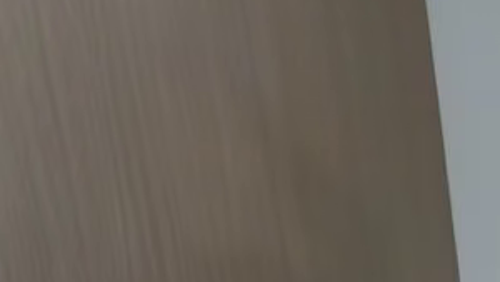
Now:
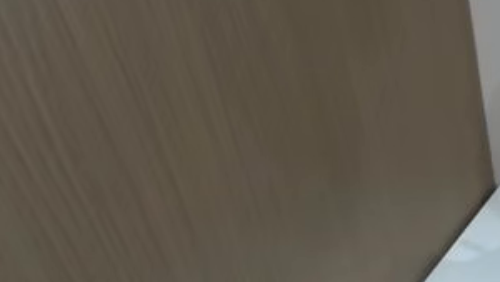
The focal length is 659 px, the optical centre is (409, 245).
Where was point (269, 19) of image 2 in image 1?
out of view
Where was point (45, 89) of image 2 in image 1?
out of view
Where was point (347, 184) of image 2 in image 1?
out of view
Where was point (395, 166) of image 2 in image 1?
out of view
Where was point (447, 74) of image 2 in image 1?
out of view
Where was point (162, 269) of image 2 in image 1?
out of view
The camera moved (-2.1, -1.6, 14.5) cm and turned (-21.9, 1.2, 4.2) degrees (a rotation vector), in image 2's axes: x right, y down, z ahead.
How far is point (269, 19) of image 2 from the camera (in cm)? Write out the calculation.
Same point in image 1: out of view, so can't triangulate
Depth: about 43.6 cm
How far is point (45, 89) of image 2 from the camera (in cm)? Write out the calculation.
Same point in image 1: out of view, so can't triangulate
Depth: about 31.0 cm
